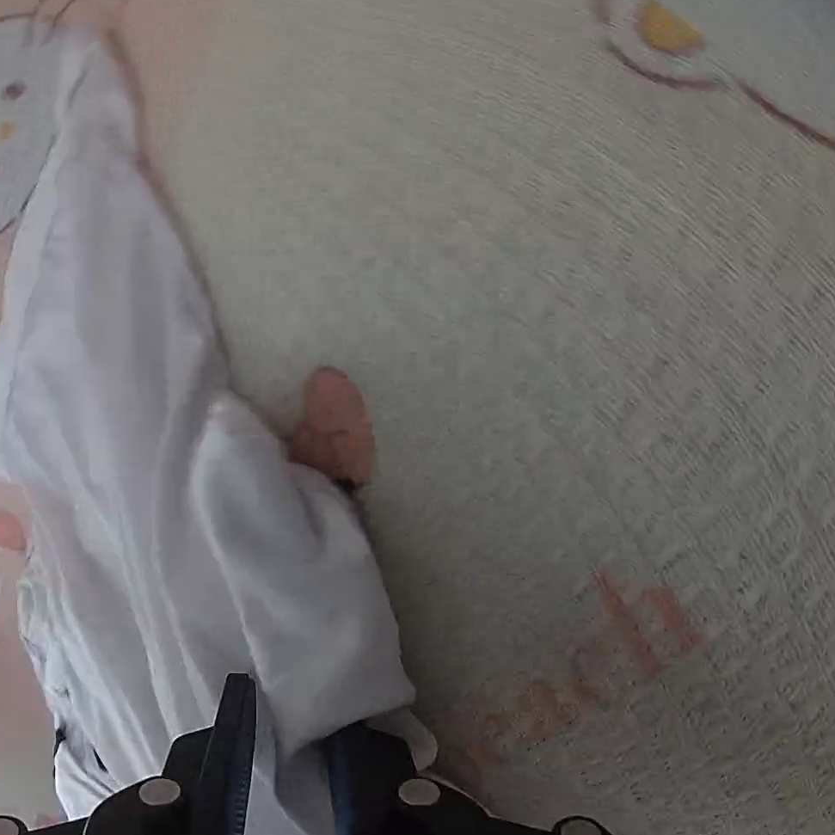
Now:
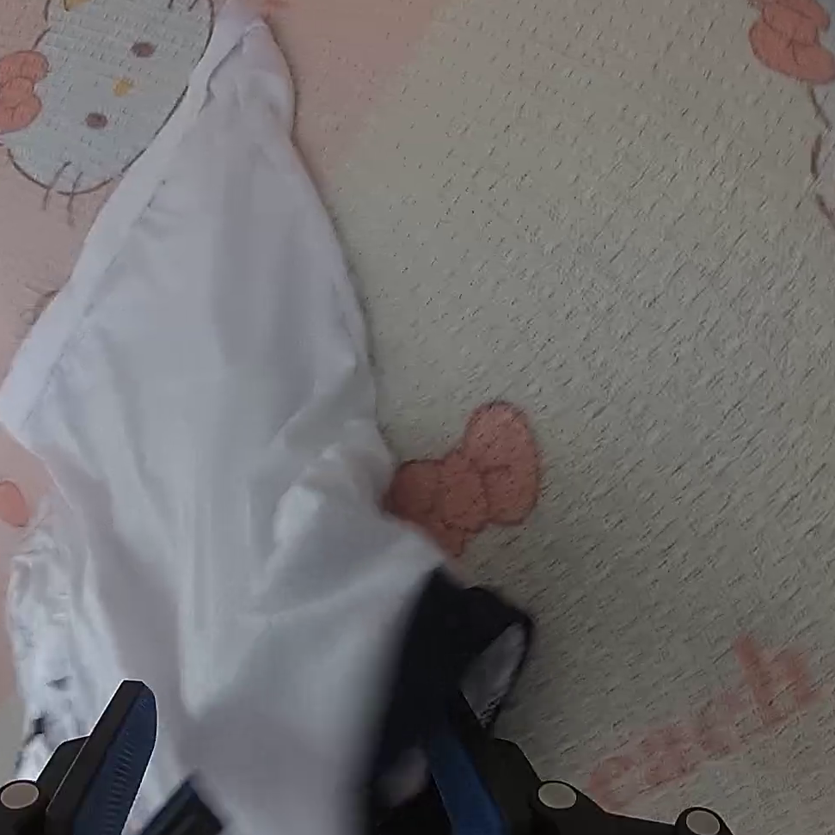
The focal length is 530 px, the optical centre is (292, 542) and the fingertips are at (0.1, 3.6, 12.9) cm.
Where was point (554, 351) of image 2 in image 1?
[363, 302]
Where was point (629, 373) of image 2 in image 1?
[435, 306]
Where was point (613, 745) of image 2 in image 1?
[487, 702]
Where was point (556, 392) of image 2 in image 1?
[372, 344]
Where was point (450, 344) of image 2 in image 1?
[278, 320]
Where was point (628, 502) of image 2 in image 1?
[455, 444]
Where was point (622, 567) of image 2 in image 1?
[460, 514]
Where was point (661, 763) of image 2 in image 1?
[542, 718]
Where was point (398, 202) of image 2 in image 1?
[219, 191]
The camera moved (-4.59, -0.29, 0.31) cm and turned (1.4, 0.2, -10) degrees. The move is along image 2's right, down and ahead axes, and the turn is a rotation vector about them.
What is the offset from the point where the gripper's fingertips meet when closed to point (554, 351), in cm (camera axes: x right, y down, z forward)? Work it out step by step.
Match in image 1: (363, 302)
Lens distortion: too large to triangulate
Depth ≈ 13.3 cm
Right of the camera ≈ 7.6 cm
Down from the camera ≈ -5.6 cm
From the fingertips = (right, down, depth) − fingertips = (7.6, -5.6, 13.3) − (0.1, 3.6, 12.9) = (7.5, -9.2, 0.4) cm
Would closing now pinch that exact spot? no
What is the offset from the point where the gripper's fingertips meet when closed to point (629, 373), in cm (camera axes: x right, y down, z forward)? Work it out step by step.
Match in image 1: (435, 306)
Lens distortion: too large to triangulate
Depth ≈ 11.5 cm
Right of the camera ≈ 9.0 cm
Down from the camera ≈ -4.5 cm
From the fingertips = (right, down, depth) − fingertips = (9.0, -4.5, 11.5) − (0.1, 3.6, 12.9) = (8.9, -8.1, -1.4) cm
Would closing now pinch that exact spot? no
